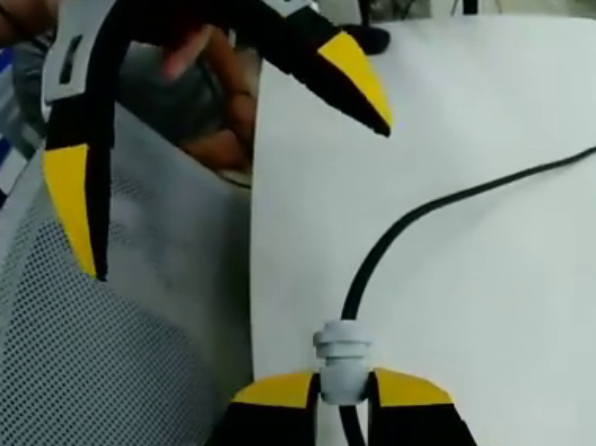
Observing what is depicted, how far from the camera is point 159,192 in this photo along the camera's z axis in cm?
26.8

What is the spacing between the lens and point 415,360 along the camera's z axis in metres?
0.199

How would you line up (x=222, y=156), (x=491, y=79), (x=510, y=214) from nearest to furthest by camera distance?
(x=510, y=214) < (x=491, y=79) < (x=222, y=156)

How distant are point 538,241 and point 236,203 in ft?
0.928

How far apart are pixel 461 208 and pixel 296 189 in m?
0.148

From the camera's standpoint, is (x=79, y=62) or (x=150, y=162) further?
(x=150, y=162)

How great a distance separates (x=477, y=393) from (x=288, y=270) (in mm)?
168

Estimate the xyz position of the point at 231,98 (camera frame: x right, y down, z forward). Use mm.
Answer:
(-155, -283, 714)

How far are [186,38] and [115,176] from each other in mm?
129

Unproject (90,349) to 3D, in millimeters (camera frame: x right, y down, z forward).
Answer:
(-144, 87, 184)

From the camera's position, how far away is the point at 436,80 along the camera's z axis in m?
0.353

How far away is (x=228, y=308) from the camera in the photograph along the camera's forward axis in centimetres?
27.4

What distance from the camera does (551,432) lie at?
13.8 cm

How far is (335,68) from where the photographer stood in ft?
0.428

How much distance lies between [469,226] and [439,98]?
17.4 centimetres

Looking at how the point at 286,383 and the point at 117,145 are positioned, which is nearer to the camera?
the point at 286,383

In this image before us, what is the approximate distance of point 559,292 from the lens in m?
0.188

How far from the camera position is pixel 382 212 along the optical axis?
269 mm

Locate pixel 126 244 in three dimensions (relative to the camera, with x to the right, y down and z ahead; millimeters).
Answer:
(-133, 17, 233)

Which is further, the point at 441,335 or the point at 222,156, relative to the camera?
the point at 222,156

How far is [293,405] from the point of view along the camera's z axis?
8.2 centimetres

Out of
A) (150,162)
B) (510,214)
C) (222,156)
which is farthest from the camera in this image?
(222,156)
